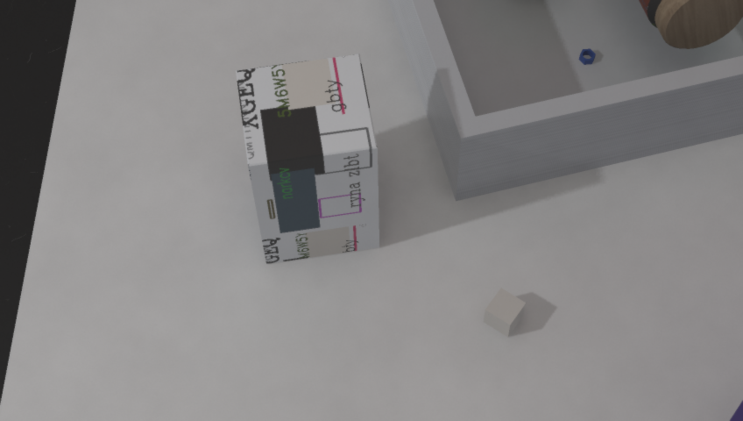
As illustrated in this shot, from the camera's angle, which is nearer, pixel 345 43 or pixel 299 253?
pixel 299 253

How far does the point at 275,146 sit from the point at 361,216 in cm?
8.8

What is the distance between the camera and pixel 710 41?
818mm

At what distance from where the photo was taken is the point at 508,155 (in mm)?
798

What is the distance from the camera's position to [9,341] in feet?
4.978

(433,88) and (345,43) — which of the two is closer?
(433,88)

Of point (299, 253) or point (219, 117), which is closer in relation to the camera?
point (299, 253)

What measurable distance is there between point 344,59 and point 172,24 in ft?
0.693

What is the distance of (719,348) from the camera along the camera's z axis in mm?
778

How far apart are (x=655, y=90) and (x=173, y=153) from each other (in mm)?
314

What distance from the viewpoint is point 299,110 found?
0.725 metres

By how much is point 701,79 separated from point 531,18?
155mm

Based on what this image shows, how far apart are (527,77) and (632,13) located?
0.094 m

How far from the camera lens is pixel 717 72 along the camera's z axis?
0.787 meters

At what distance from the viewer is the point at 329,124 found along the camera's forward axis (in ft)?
2.361

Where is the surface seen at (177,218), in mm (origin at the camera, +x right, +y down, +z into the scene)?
(-125, 5, 828)

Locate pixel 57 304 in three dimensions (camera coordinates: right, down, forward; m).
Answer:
(-0.195, 0.059, 0.799)

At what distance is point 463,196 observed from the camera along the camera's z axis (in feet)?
2.717

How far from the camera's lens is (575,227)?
0.820m

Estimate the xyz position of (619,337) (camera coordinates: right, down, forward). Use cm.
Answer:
(15.1, 7.7, 78.2)

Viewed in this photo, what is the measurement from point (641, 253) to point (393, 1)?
245 mm
